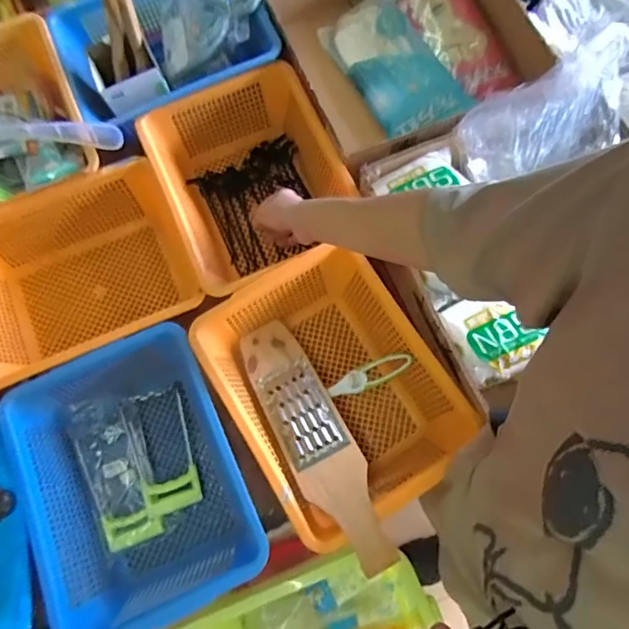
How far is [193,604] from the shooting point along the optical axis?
1.940ft

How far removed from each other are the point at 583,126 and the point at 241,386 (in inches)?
25.44

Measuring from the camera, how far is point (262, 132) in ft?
3.000

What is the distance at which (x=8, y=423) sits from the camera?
0.670m

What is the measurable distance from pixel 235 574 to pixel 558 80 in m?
0.777

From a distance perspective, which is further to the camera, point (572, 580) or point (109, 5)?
point (109, 5)

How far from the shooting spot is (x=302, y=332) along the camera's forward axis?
0.808 meters

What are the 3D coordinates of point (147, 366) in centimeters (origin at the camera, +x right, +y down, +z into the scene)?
(-27.0, 8.3, 76.3)

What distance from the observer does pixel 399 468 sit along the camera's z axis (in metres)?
0.733

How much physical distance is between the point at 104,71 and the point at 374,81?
497 mm

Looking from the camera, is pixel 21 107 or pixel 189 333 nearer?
pixel 189 333

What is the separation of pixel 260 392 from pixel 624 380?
0.525 meters

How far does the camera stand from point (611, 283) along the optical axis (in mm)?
270

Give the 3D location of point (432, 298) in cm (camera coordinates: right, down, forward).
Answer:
(17.6, -2.4, 70.5)

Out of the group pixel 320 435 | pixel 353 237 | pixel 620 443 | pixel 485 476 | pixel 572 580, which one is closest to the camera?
pixel 620 443

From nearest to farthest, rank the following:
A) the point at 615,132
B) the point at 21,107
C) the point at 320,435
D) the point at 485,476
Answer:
the point at 485,476 → the point at 320,435 → the point at 615,132 → the point at 21,107

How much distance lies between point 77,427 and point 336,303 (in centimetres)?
46.1

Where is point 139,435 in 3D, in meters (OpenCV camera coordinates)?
(-0.286, 0.197, 0.771)

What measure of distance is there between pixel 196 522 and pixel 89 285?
1.601ft

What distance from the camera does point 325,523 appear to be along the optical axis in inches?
25.61

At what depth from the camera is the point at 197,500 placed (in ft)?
2.419

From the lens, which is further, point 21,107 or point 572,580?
point 21,107

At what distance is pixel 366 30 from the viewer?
928 millimetres
